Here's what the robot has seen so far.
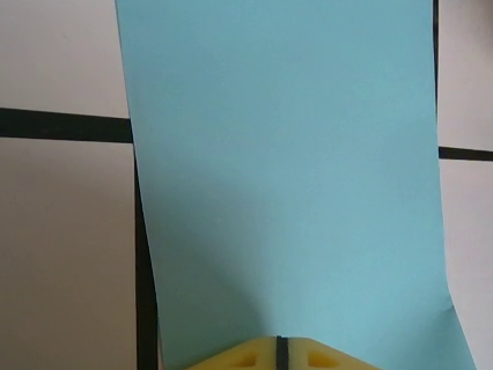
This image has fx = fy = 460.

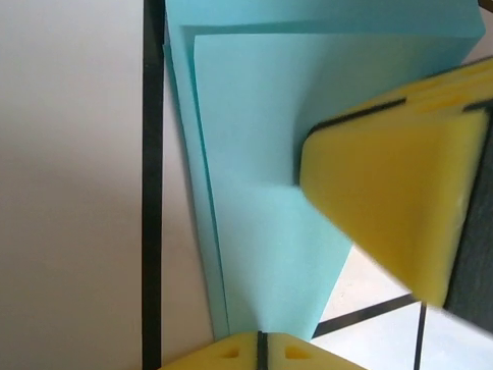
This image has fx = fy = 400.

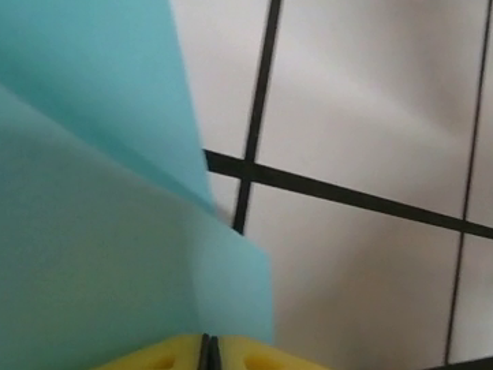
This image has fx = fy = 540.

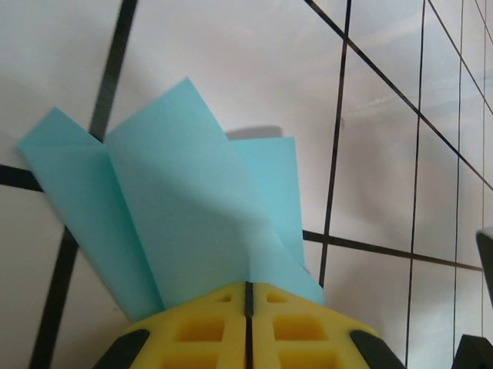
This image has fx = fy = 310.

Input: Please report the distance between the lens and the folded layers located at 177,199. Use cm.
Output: 9.5 cm
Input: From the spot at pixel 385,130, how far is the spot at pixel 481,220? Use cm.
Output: 24.2 cm
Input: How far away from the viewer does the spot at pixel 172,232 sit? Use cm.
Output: 9.2 cm
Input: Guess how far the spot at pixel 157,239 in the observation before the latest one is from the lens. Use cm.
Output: 9.3 cm
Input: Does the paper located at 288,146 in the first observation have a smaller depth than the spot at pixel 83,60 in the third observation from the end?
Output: No
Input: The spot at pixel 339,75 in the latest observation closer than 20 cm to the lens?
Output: Yes
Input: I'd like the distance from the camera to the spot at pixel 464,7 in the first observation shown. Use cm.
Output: 15.5 cm
